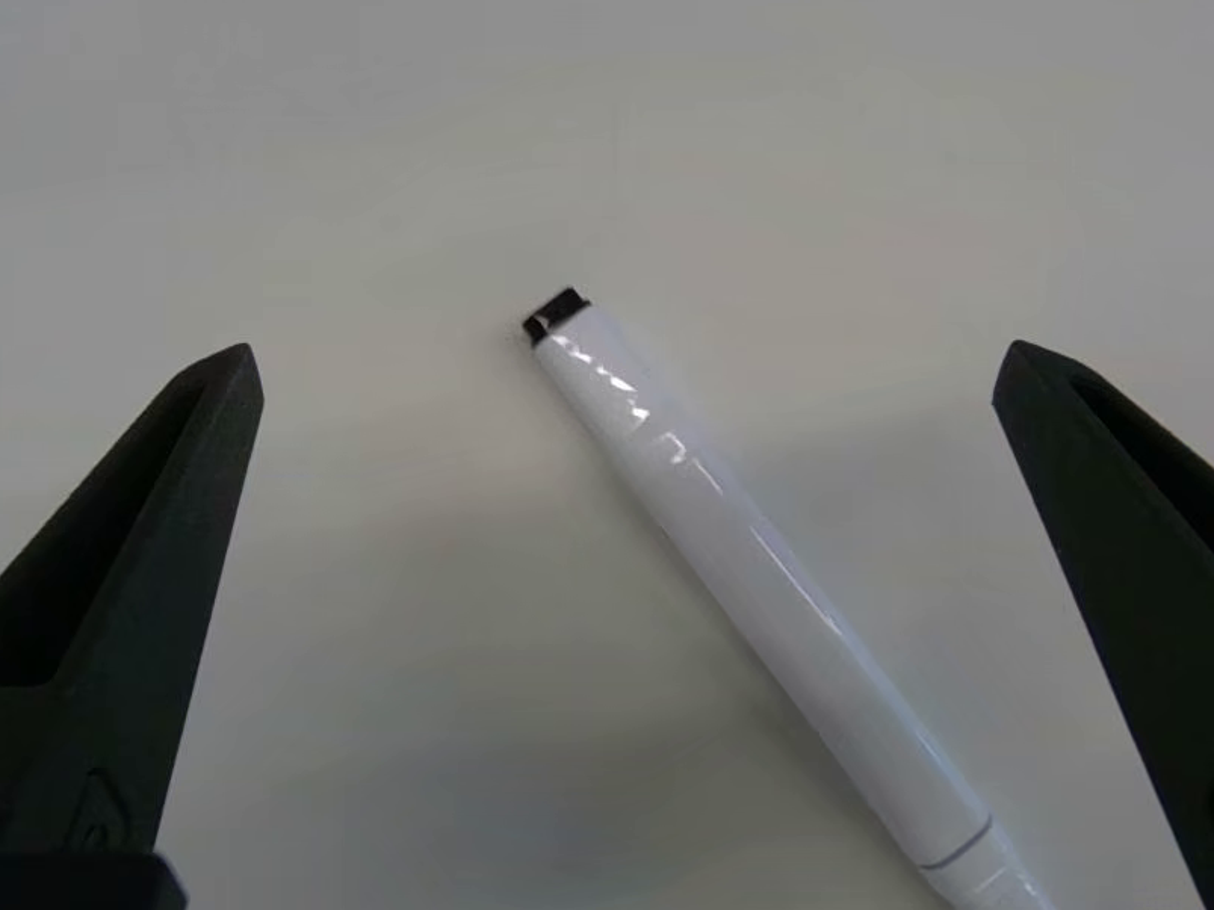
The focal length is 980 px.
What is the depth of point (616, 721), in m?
0.177
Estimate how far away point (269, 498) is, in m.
0.181
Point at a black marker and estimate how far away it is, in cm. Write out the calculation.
Location: (765, 602)
Opposite edges: (752, 650), (822, 597)
Apparent span = sqrt((822 - 752)^2 + (650 - 597)^2) = 88 px
Actual span: about 1.5 cm
Distance = focal length * actual span / apparent span = 980 * 1.5 / 88 = 16.7 cm
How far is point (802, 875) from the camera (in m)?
0.174
